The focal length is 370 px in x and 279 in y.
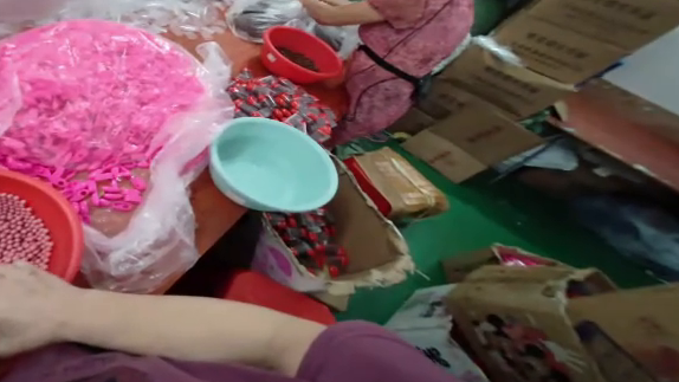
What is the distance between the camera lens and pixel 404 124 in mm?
2701

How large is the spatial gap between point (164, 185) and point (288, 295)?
0.590m

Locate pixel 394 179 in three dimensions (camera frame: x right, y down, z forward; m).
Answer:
(0.197, -0.069, 1.653)

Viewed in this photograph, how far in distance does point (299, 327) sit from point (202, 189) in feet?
1.700

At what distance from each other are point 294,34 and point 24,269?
123.8cm

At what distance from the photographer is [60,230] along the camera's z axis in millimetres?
530

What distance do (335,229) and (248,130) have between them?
2.116 feet

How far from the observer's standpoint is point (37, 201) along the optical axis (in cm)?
52.6

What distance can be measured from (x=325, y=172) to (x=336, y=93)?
0.578 meters

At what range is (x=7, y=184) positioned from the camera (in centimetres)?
50.1

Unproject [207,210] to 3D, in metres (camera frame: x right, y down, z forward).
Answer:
(-0.268, 0.066, 0.797)

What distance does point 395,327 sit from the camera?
6.154 ft

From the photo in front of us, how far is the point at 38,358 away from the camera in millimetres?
330

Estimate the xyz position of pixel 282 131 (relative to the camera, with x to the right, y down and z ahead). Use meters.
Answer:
(-0.127, -0.186, 0.942)

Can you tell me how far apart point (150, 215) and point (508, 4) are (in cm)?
295.9

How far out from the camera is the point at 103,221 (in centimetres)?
65.2

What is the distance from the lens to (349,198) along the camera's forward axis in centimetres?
135.4

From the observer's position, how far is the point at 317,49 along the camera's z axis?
1.307 metres
